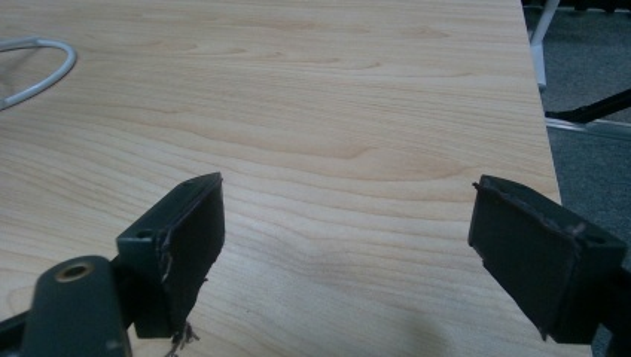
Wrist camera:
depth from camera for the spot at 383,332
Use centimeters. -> 11.5 cm
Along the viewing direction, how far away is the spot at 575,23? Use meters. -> 1.598 m
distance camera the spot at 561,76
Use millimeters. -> 1280 mm
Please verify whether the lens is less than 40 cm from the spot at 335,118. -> Yes
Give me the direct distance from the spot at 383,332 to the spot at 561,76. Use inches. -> 62.2 in
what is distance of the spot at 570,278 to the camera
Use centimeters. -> 6.3 cm
